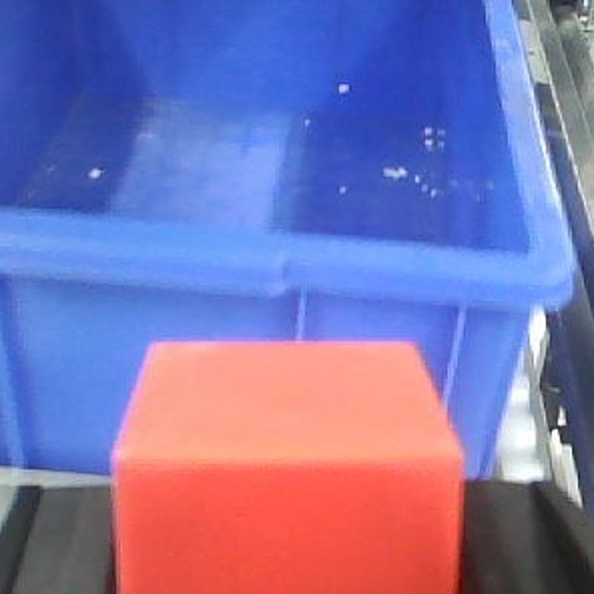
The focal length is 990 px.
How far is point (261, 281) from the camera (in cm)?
40.0
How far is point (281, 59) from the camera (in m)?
0.84
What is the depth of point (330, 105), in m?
0.86
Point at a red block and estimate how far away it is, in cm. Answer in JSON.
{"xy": [287, 536], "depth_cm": 9.6}
